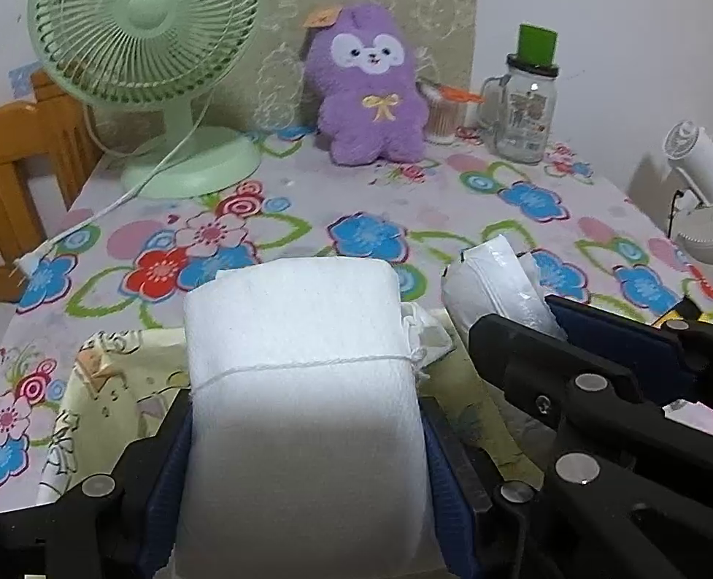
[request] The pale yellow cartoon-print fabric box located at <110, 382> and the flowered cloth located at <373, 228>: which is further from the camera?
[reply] The flowered cloth
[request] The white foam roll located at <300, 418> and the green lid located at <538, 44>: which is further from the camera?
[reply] The green lid
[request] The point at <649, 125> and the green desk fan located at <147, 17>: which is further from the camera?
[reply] The point at <649, 125>
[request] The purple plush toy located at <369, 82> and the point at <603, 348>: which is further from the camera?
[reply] The purple plush toy located at <369, 82>
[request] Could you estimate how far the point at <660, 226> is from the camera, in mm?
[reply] Approximately 933 millimetres
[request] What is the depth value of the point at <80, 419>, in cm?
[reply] Approximately 14.7 centimetres
